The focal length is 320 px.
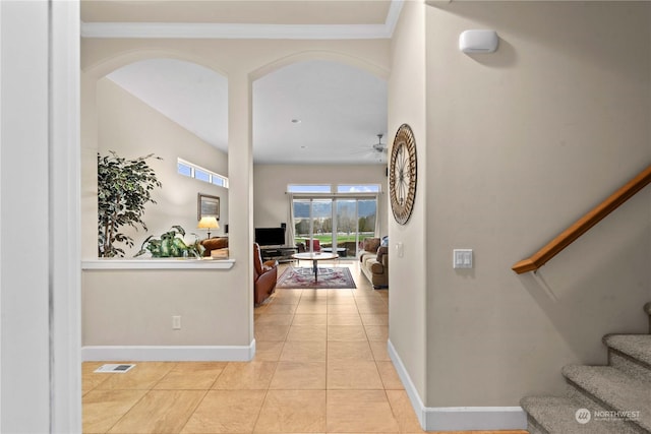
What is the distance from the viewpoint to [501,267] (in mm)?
2016

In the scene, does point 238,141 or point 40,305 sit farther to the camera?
point 238,141

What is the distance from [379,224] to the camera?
9625mm

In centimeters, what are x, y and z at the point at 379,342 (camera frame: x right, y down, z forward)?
(56, 130, 333)

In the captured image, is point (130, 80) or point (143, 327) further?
point (130, 80)

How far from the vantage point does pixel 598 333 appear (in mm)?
2021

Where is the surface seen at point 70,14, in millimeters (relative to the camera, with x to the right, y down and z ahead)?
(-382, -304, 482)

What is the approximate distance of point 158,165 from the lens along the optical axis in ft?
17.0

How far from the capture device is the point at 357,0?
2.51 meters

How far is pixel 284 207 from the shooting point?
970 cm

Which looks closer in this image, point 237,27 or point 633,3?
point 633,3

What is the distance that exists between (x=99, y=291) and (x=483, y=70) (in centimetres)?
351

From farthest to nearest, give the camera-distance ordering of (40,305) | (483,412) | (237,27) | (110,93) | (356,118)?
(356,118)
(110,93)
(237,27)
(483,412)
(40,305)

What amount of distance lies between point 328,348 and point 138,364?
5.57ft

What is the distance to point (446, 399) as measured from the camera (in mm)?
2002

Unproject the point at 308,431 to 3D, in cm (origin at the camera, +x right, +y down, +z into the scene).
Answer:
(-10, 132, 198)

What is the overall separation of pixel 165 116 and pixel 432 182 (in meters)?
4.95

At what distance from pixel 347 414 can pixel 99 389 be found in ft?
6.19

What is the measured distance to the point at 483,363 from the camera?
202 centimetres

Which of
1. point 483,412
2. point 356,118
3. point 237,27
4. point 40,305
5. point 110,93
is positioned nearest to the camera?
point 40,305

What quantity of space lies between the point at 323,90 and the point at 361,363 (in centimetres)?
337

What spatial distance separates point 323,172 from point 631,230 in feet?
26.4

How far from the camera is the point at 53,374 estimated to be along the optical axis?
1.43 ft
